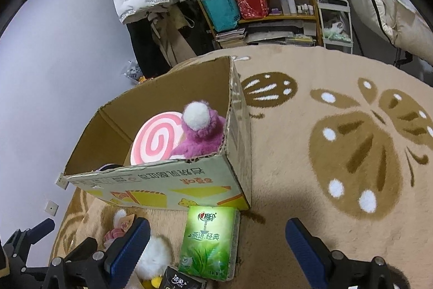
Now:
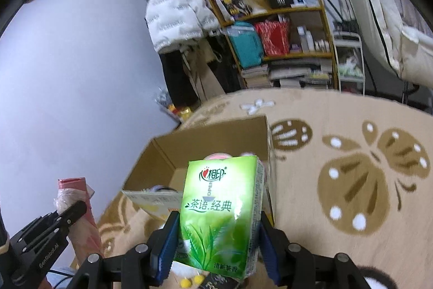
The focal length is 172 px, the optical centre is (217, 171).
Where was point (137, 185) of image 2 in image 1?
[83, 167]
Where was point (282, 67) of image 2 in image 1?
[260, 30]
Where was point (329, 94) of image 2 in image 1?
[315, 50]
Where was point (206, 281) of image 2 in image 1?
[163, 286]
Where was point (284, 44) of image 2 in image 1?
[263, 6]
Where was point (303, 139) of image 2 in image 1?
[286, 94]
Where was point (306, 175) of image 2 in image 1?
[292, 137]
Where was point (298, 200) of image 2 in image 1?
[283, 171]
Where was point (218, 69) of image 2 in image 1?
[192, 37]
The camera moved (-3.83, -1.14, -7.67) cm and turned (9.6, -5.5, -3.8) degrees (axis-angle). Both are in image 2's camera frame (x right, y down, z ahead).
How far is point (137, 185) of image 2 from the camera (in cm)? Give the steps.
Same point in image 1: (83, 167)
Lens distortion: too large to triangulate
Depth ≈ 30.7 cm
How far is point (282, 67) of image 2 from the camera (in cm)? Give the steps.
Same point in image 1: (260, 30)
Lens distortion: too large to triangulate
Depth ≈ 99.3 cm
